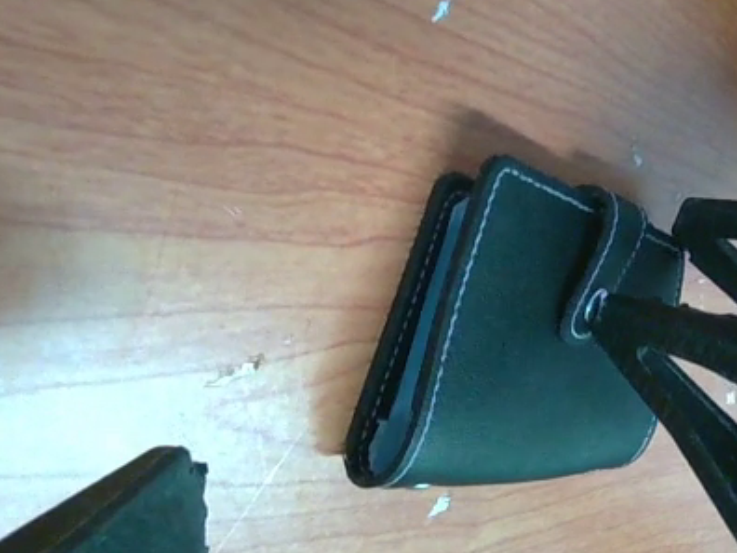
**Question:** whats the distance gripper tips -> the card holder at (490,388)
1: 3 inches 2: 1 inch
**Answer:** 1

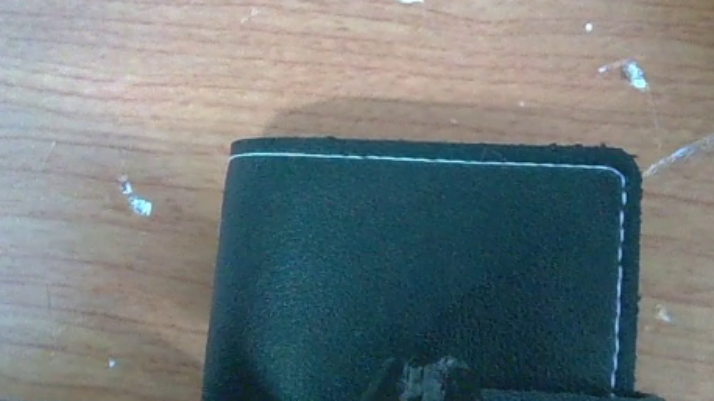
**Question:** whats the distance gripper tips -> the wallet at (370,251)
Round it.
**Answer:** 1 inch

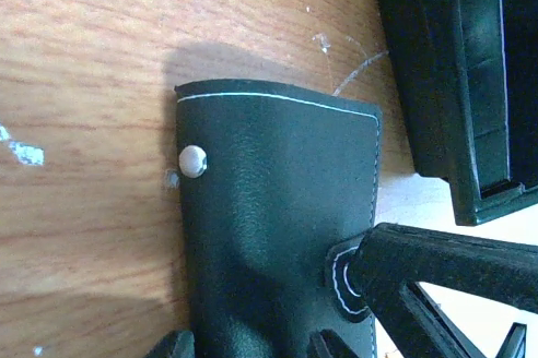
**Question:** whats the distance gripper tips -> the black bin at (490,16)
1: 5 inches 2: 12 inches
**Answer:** 1

